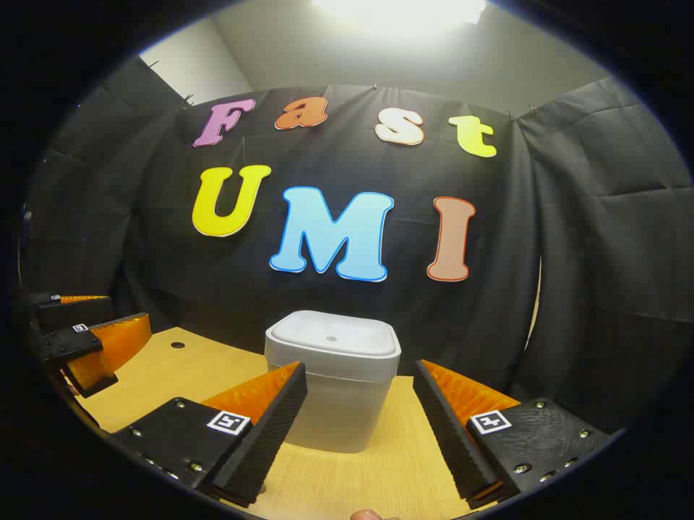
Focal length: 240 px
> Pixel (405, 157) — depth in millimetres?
Around 687mm.
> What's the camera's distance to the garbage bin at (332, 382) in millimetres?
Around 270mm.
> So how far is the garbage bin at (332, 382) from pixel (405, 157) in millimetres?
Around 743mm.
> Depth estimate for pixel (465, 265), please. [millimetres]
Around 663mm.
